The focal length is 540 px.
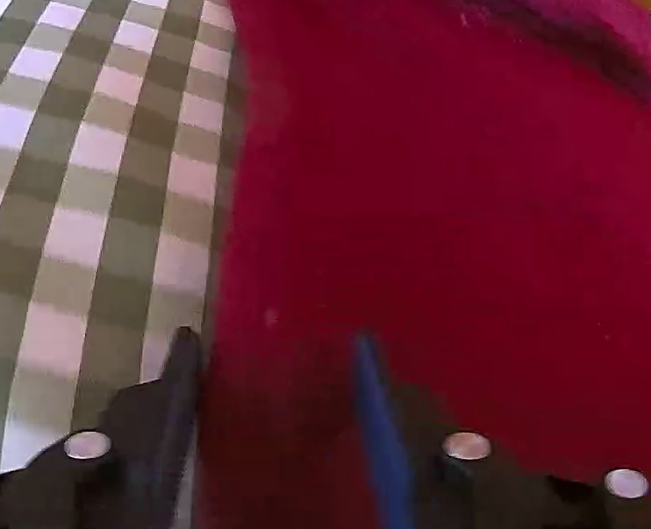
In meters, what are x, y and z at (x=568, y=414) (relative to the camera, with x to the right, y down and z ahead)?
(0.084, 0.053, 0.170)

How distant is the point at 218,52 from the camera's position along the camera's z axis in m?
0.18

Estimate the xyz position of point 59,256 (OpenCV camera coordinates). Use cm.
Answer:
(-6.4, -0.1, 12.1)

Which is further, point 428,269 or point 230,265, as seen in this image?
point 428,269

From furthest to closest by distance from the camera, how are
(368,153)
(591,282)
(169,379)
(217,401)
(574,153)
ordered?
(574,153), (591,282), (368,153), (217,401), (169,379)

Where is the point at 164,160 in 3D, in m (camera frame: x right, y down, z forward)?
(-0.046, -0.029, 0.147)

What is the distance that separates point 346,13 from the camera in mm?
209

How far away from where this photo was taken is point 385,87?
0.20m

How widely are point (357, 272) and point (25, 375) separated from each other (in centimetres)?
9.2

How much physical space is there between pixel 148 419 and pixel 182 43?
0.14m

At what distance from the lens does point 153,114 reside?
5.99 inches

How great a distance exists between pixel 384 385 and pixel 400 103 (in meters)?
0.13

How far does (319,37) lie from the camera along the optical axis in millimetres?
194

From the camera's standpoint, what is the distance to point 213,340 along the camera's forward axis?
0.419 ft

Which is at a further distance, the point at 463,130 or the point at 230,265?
the point at 463,130

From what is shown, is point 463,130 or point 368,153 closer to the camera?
point 368,153

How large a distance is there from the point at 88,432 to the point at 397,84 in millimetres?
171

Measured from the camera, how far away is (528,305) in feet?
0.60

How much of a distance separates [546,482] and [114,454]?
66 mm

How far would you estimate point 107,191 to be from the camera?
0.441 ft

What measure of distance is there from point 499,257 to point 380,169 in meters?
0.05

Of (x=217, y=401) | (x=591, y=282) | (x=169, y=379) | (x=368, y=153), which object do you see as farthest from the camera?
(x=591, y=282)

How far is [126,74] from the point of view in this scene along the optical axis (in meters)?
0.15
